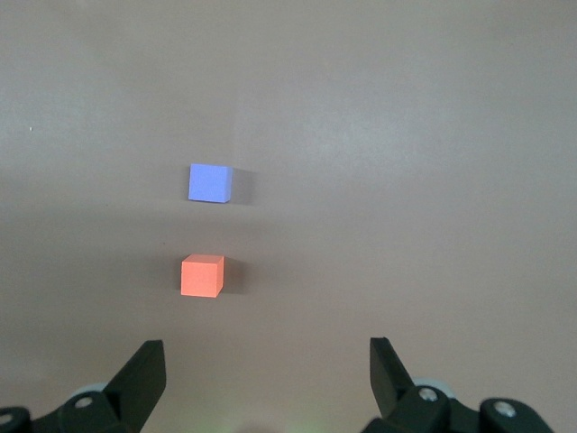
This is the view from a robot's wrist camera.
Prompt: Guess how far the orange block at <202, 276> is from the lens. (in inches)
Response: about 23.7 in

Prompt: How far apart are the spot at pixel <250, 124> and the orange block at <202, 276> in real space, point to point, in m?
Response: about 0.279 m

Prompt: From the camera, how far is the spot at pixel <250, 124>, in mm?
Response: about 622 mm

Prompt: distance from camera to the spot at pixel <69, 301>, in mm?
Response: about 674 mm

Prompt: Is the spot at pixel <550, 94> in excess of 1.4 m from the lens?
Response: no

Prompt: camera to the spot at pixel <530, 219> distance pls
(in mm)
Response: about 634 mm

